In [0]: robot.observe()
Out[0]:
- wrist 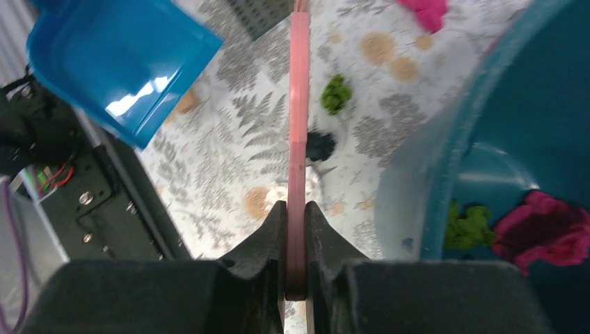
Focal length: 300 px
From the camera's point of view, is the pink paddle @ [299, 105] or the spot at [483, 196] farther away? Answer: It would be the spot at [483, 196].
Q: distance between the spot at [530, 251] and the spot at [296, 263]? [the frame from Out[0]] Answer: ~321 mm
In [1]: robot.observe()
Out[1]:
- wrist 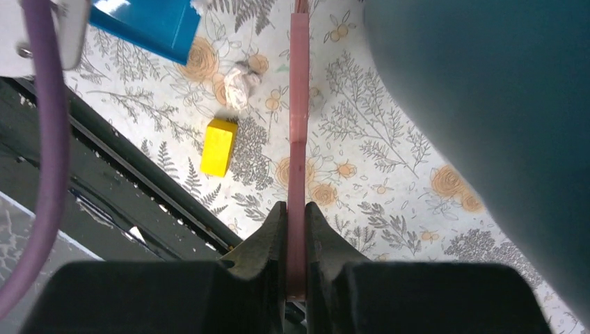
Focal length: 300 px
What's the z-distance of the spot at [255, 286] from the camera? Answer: It's roughly 54 mm from the lens.
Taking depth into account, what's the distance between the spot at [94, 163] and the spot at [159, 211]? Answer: That's roughly 85 mm.
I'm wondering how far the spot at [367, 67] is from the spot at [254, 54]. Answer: Just about 104 mm.
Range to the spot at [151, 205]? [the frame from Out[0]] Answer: I'd estimate 406 mm.
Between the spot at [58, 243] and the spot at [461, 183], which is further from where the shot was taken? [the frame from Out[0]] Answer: The spot at [58, 243] is the more distant one.
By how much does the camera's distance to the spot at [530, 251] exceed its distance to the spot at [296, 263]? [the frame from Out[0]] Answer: Around 199 mm, I think.
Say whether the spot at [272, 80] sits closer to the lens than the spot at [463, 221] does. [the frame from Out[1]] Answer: Yes
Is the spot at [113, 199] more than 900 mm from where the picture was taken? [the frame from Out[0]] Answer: No
